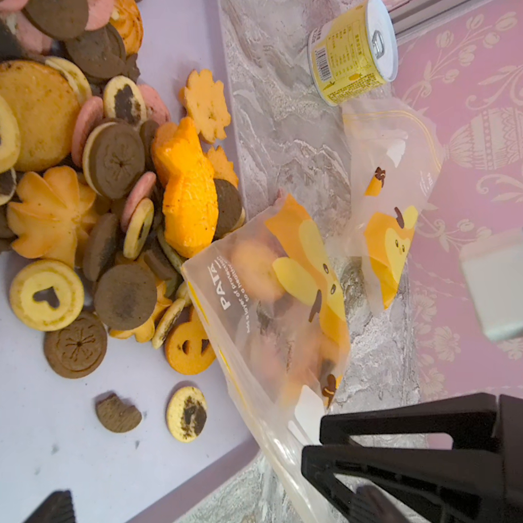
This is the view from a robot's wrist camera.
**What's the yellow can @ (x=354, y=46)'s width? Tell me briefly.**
The estimated width of the yellow can @ (x=354, y=46) is 3.6 inches.

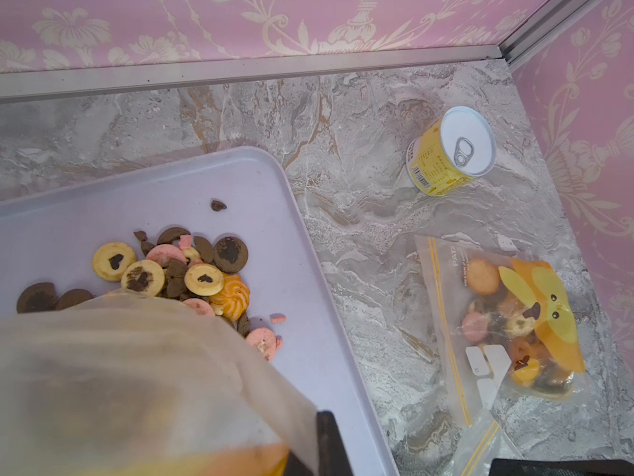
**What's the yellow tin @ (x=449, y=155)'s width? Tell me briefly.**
The estimated width of the yellow tin @ (x=449, y=155) is 2.7 inches.

